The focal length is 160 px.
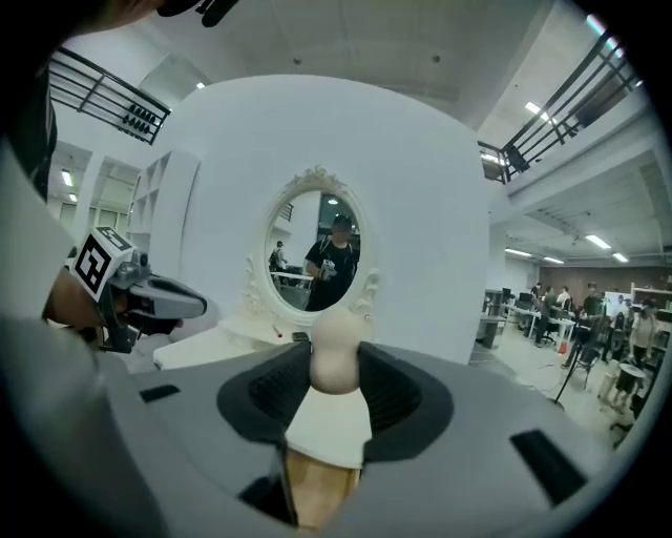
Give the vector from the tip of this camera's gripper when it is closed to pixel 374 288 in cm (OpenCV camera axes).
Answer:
(16.1, 3.6, 51.2)

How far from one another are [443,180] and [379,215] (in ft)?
1.18

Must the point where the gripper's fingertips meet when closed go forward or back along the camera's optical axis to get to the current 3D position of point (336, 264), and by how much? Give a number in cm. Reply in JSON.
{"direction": "forward", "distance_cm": 59.3}

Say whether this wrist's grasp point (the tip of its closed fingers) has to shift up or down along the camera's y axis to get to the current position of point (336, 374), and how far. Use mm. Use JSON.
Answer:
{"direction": "down", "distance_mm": 23}

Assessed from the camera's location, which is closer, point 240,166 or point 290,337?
point 290,337

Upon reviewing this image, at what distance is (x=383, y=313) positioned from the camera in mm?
621

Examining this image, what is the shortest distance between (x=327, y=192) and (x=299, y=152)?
0.870ft

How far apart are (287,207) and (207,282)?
2.185ft

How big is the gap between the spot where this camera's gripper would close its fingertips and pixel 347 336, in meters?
0.01

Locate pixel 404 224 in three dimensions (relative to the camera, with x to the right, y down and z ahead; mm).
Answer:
(284, -172, 611)

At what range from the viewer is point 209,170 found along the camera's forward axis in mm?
783

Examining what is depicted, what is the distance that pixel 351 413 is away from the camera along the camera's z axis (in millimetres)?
370

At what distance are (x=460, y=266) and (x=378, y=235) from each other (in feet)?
1.27

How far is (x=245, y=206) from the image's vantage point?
2.412 feet

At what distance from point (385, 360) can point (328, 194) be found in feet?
2.36

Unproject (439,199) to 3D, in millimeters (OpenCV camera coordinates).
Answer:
(452, -292, 590)

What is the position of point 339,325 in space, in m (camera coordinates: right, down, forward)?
(0.003, 0.042, 0.108)

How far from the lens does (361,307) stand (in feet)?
2.06

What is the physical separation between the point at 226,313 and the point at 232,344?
0.799 feet

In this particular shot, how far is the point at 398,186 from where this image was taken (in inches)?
24.09

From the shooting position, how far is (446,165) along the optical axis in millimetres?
583

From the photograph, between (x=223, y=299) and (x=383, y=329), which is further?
(x=223, y=299)

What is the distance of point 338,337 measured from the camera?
10.5cm

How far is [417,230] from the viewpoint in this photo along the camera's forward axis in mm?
604

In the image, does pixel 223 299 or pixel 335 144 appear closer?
pixel 335 144
